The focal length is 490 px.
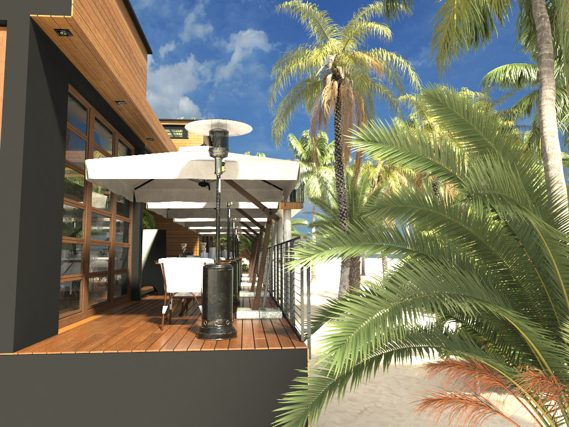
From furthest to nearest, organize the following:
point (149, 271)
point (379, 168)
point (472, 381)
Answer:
point (379, 168)
point (149, 271)
point (472, 381)

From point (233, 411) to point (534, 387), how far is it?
2.45 m

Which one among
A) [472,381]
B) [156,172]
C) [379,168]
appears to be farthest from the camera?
[379,168]

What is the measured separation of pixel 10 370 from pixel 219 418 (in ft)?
5.93

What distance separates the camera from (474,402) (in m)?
4.23

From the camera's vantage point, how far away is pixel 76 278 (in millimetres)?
6147

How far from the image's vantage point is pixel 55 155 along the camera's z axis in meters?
5.07

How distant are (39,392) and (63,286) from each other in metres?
1.77

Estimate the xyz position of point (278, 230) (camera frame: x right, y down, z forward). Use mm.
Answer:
(-373, 1538, 28753)

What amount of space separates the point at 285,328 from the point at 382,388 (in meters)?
5.42

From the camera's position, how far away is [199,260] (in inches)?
215

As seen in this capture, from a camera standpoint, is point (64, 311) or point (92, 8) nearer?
point (64, 311)

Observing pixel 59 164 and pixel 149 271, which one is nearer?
pixel 59 164

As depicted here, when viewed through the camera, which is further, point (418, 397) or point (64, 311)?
point (418, 397)

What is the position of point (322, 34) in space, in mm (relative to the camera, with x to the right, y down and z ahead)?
(1583, -7165, 20790)

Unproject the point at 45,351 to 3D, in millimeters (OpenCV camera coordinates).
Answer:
(-2055, 1262, 4232)

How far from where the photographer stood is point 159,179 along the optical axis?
7.55 m

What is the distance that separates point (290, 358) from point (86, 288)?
3.42m

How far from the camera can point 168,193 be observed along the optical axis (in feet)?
25.8

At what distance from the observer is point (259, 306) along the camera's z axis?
7.95 m

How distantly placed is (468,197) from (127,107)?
577cm

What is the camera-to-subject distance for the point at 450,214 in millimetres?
5223

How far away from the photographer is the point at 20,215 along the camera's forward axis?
429cm
